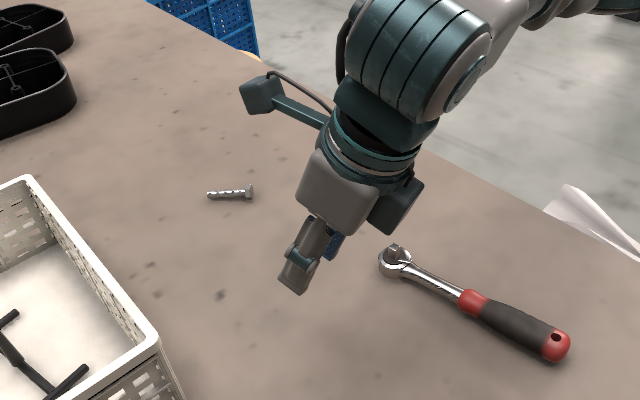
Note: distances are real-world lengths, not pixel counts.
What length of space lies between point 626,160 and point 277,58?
1.36 meters

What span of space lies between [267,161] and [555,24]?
202.3 centimetres

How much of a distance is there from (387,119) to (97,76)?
0.80m

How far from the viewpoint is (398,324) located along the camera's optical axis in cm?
54.3

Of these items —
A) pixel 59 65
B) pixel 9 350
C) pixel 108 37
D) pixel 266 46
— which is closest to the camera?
pixel 9 350

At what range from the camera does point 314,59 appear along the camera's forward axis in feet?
7.57

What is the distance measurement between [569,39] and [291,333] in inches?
83.48

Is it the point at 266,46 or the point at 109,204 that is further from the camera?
the point at 266,46

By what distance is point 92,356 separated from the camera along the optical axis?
0.54 m

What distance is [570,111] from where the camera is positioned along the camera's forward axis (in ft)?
6.12

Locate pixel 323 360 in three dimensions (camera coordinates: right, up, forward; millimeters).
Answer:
(3, -148, 520)

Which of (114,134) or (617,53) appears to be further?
(617,53)

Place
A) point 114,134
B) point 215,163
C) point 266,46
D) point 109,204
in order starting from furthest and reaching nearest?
point 266,46 > point 114,134 > point 215,163 > point 109,204

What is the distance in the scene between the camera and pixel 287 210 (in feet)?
2.24

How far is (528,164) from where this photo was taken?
1679 millimetres

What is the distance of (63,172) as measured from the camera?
0.78 meters

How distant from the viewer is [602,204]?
1.52 meters

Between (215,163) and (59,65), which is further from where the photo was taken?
(59,65)

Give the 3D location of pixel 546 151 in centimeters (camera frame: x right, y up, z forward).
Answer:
(68.9, 14.7, 171.8)

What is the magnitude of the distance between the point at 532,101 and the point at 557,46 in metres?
0.43

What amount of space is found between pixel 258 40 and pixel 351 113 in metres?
2.25

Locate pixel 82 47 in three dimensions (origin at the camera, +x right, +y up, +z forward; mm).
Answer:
(-460, 295, 1095)

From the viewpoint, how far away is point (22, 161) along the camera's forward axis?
81.4 cm
